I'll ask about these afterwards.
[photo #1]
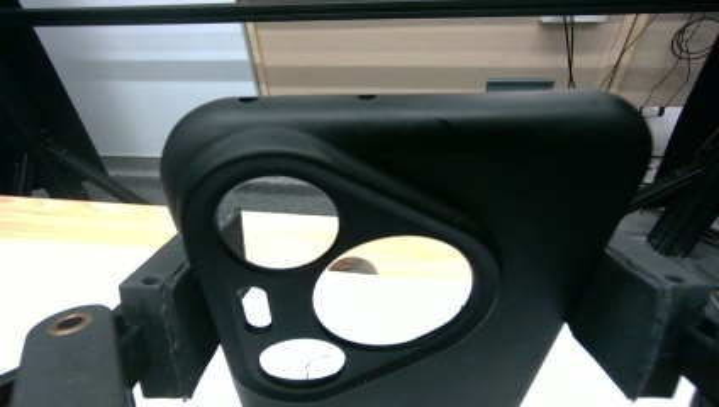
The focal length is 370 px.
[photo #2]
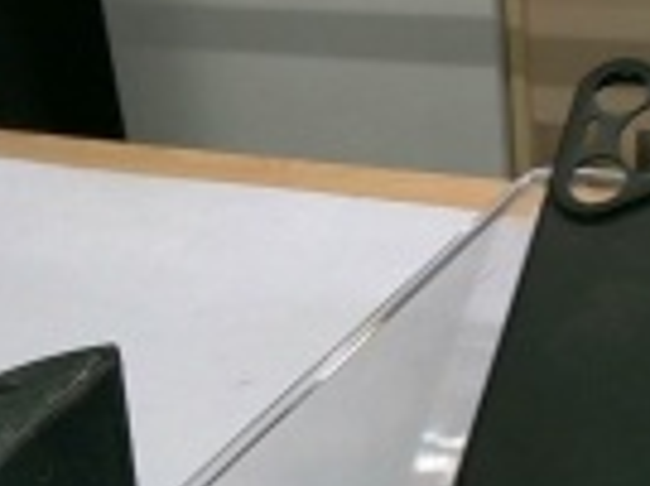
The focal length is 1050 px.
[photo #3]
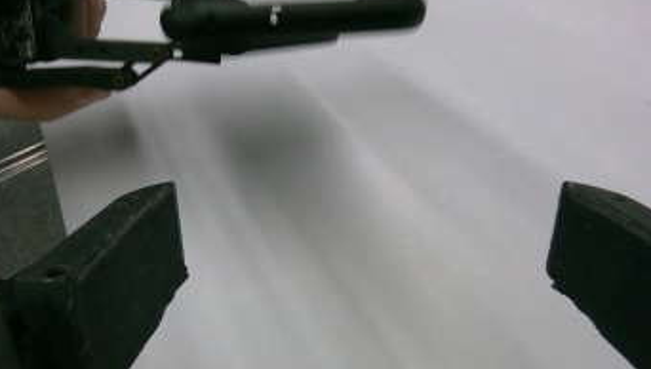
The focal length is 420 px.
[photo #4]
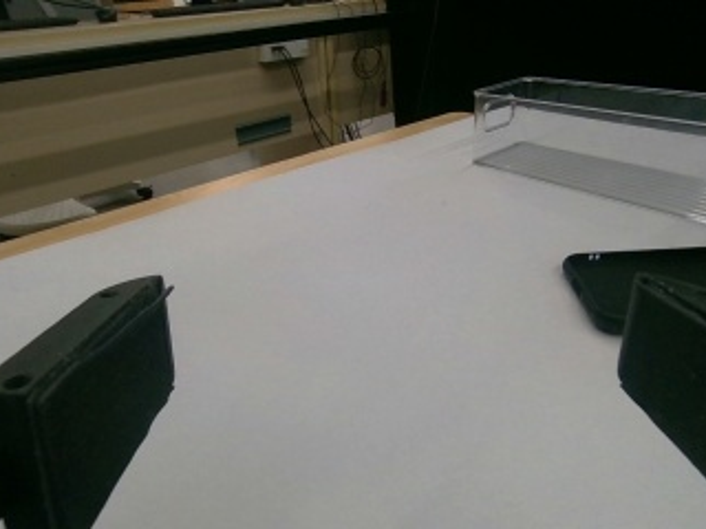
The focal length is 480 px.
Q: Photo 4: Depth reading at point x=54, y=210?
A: 1.744 m.
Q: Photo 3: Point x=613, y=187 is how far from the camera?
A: 0.240 m.
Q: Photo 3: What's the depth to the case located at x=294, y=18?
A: 0.112 m.
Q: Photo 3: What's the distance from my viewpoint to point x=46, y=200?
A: 1.167 m.
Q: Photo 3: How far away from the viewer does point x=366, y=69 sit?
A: 0.324 m.
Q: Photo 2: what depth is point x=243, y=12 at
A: 1.833 m.
